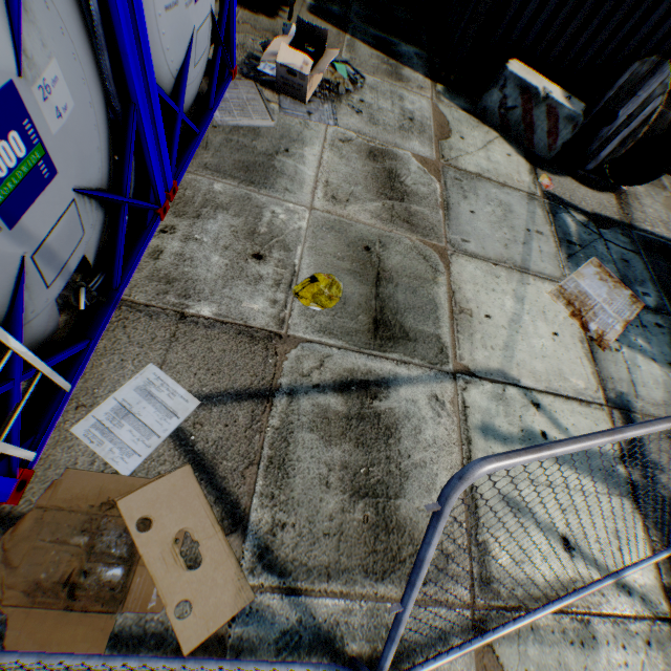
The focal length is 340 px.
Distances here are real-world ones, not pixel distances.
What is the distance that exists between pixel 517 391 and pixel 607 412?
4.19 feet

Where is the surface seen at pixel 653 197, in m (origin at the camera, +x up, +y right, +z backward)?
(3.03, 6.98, -7.36)

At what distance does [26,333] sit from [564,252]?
6.71 metres

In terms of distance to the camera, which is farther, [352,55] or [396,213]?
[352,55]

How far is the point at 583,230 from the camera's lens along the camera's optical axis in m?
5.91

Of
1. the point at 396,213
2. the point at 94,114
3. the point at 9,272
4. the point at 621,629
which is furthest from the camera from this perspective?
the point at 396,213

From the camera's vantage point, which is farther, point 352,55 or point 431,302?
point 352,55

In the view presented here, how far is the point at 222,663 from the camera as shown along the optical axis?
204 cm

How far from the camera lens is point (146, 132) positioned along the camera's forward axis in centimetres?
286

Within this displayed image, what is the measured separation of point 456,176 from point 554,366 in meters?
3.42

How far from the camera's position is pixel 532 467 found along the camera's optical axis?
3457mm

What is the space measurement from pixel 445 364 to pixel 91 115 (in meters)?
3.70

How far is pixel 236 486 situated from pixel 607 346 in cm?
508

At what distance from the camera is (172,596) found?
226 cm

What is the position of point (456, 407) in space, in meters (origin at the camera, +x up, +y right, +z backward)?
(-0.76, 1.28, -3.54)

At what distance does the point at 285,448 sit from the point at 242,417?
46 centimetres

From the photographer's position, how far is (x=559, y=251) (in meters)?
5.41

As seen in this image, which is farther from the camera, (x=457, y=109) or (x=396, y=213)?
(x=457, y=109)

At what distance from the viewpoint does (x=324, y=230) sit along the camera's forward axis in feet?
13.8

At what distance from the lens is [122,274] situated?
3113 millimetres

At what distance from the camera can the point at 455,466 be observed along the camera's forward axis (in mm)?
3236

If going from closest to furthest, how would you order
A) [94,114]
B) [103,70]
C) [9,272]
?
[9,272]
[94,114]
[103,70]

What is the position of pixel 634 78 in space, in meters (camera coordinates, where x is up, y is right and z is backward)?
(4.53, 5.27, -5.91)
